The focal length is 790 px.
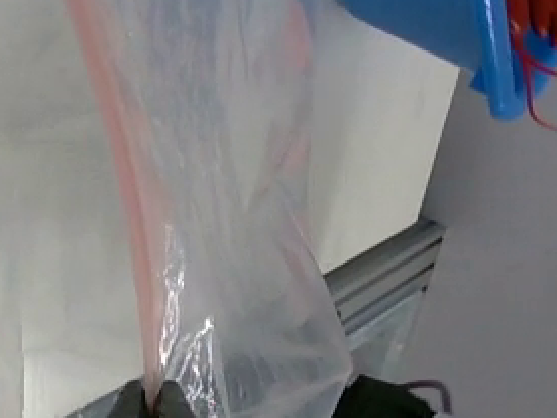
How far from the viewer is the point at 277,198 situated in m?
0.54

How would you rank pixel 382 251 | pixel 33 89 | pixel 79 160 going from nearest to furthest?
pixel 33 89, pixel 79 160, pixel 382 251

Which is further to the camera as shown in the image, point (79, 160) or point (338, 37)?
point (338, 37)

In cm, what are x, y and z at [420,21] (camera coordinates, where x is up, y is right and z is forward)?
(10.1, 7.4, 45.8)

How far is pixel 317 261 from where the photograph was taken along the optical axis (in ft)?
2.13

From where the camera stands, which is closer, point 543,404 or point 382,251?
point 382,251

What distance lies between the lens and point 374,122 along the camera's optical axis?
63.6 centimetres

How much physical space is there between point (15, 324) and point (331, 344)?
1.079 feet

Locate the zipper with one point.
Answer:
[148, 273]

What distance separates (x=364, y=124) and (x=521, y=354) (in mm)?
367

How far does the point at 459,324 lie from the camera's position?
2.903ft

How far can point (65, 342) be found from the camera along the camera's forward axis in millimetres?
427

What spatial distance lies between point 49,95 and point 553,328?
2.059ft

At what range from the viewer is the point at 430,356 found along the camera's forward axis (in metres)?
0.92

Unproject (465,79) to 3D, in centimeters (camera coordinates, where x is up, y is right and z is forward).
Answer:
(12.0, 17.1, 79.9)

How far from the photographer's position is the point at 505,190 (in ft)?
2.68

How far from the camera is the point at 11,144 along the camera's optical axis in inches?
13.68

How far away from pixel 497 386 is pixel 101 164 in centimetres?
61.8
